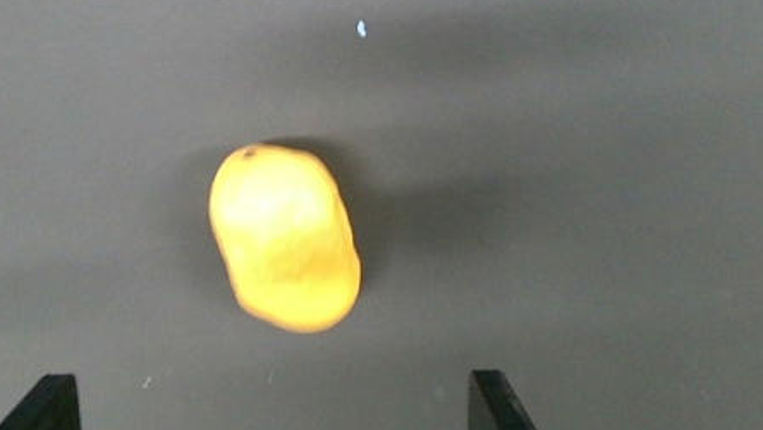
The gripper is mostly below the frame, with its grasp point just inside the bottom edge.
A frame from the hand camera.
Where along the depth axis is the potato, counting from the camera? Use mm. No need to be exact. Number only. 271
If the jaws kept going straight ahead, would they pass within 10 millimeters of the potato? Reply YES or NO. NO
